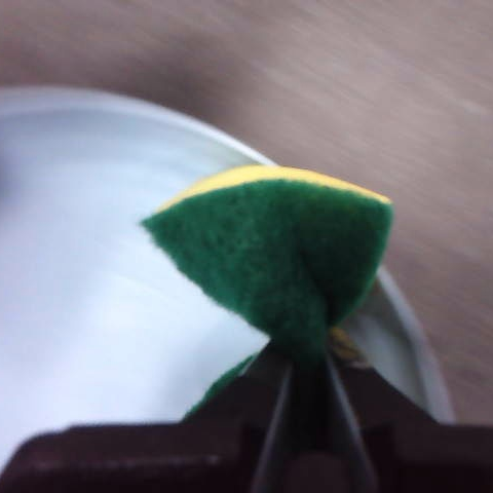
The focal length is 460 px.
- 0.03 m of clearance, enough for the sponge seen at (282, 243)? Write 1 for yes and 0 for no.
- 0
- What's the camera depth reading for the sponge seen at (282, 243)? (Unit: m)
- Maybe 0.11 m.
